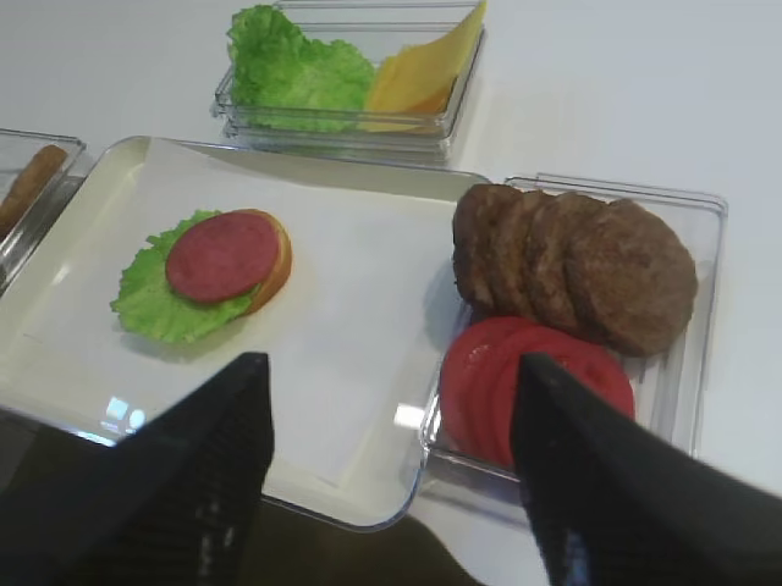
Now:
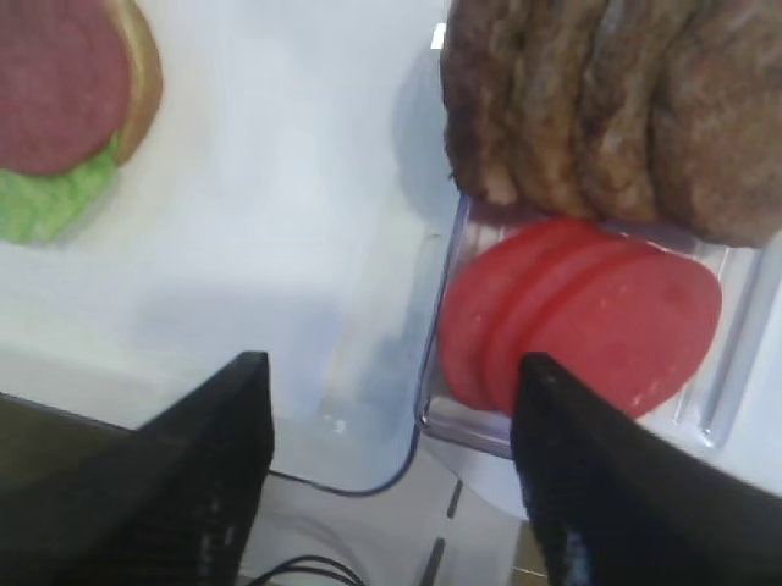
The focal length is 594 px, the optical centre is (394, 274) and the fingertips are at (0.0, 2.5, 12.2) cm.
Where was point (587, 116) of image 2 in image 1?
[529, 258]
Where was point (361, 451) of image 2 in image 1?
[376, 501]
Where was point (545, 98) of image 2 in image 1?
[505, 243]
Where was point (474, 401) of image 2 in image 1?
[462, 432]
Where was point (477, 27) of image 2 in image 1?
[471, 206]
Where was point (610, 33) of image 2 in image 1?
[538, 221]
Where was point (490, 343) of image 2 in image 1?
[474, 386]
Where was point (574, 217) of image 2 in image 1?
[528, 321]
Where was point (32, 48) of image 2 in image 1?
[228, 240]
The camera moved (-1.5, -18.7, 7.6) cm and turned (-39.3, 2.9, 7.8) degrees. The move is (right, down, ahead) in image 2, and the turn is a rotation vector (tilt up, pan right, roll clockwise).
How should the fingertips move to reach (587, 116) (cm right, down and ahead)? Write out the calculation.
In image 1: (529, 258)
Lens distortion: small
Corrected for the turn = (529, 258) rotated by (39.3, -2.9, -7.8) degrees = (497, -261)
Shift in y = -261 - 116 = -377 px
Pixels from centre = -261 - 274 = -535 px
Depth = (focal length * move down - pixels from centre * move ahead) / shift = (594 * (-18.7) - (-535) * 7.6) / (-377) = (-11107.8 - (-4066)) / (-377) = -7041.8 / (-377) = 18.7 cm
Right of the camera = (x - centre x) * depth / focal length = (587 - 394) * 18.7 / 594 = 6.1 cm
Down from the camera = (y - centre y) * depth / focal length = (116 - 274) * 18.7 / 594 = -5.0 cm
Offset = (right, down, depth) - fingertips = (6.1, -5.0, 18.7) - (0.0, 2.5, 12.2) = (6.1, -7.5, 6.5) cm
Between the fingers? no
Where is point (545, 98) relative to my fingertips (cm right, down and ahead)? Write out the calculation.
In image 1: (505, 243)
Lens distortion: small
Corrected for the turn = (505, 243) rotated by (39.3, -2.9, -7.8) degrees = (465, -283)
Shift in y = -283 - 98 = -381 px
Pixels from centre = -283 - 274 = -557 px
Depth = (focal length * move down - pixels from centre * move ahead) / shift = (594 * (-18.7) - (-557) * 7.6) / (-381) = (-11107.8 - (-4233.2)) / (-381) = -6874.6 / (-381) = 18.0 cm
Right of the camera = (x - centre x) * depth / focal length = (545 - 394) * 18.0 / 594 = 4.6 cm
Down from the camera = (y - centre y) * depth / focal length = (98 - 274) * 18.0 / 594 = -5.3 cm
Offset = (right, down, depth) - fingertips = (4.6, -5.3, 18.0) - (0.0, 2.5, 12.2) = (4.6, -7.8, 5.8) cm
Between the fingers? no
